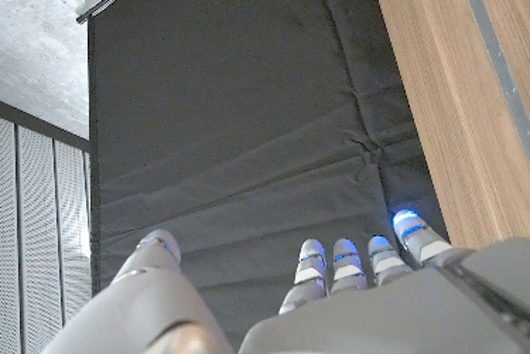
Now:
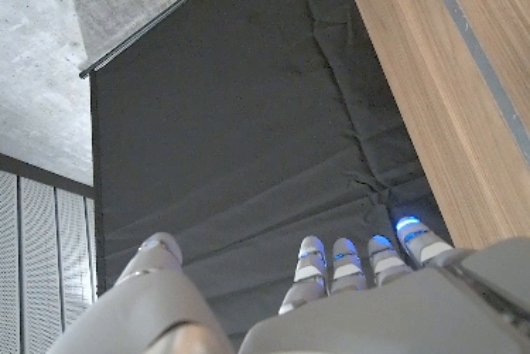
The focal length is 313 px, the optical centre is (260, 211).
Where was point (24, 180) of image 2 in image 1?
[22, 129]
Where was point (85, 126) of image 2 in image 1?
[83, 77]
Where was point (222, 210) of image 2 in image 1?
[216, 164]
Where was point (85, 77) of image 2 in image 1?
[83, 22]
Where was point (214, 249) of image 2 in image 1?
[206, 203]
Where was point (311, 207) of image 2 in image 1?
[304, 164]
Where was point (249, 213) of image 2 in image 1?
[242, 168]
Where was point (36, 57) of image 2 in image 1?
out of view
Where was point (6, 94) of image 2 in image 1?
[1, 36]
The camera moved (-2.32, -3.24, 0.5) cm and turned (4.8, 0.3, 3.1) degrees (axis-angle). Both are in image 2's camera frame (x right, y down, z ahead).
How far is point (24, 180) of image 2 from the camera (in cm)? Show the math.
Match in image 1: (22, 129)
Lens distortion: small, but non-square pixels can throw off triangulation
Depth ~ 154.5 cm
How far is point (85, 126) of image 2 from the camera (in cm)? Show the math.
Match in image 1: (83, 77)
Lens distortion: small, but non-square pixels can throw off triangulation
Depth ~ 142.7 cm
